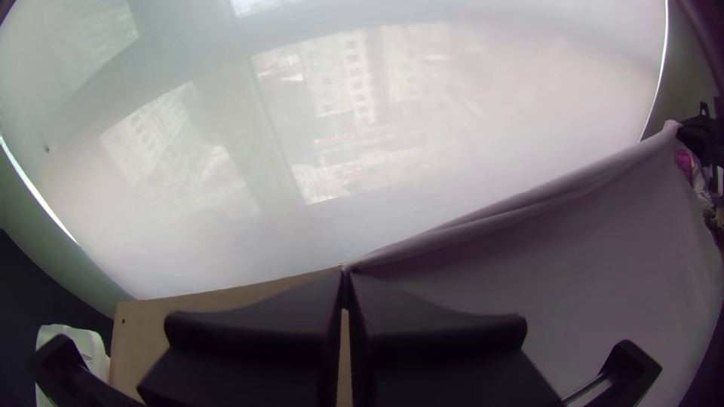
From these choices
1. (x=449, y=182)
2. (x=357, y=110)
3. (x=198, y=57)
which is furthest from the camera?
(x=449, y=182)

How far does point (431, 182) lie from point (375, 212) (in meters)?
0.114

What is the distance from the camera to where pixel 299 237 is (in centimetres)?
49.1

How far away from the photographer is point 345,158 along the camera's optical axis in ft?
1.304

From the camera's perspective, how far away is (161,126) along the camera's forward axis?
310 mm

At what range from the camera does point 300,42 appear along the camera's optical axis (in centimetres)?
28.3

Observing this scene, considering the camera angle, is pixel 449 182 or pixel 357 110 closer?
pixel 357 110

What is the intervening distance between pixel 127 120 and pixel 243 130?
202 mm

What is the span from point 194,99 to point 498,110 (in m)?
0.477

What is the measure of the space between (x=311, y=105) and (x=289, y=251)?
0.293 m

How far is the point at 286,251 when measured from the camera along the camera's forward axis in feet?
1.676

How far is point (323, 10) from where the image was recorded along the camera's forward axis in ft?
0.841

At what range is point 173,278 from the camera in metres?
0.532

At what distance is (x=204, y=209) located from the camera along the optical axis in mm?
423

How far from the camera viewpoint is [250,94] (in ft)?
1.038

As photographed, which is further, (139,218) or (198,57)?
(139,218)

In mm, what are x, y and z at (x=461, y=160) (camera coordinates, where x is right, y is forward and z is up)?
(205, 418, 85)

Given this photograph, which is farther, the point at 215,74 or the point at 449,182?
the point at 449,182

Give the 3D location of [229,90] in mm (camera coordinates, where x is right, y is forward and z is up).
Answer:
(-156, 306, 162)

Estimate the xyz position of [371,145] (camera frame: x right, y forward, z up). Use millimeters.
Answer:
(42, 388, 97)

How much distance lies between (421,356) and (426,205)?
454 mm

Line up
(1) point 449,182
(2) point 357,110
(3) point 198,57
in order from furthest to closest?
(1) point 449,182 > (2) point 357,110 > (3) point 198,57

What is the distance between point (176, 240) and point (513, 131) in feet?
2.267
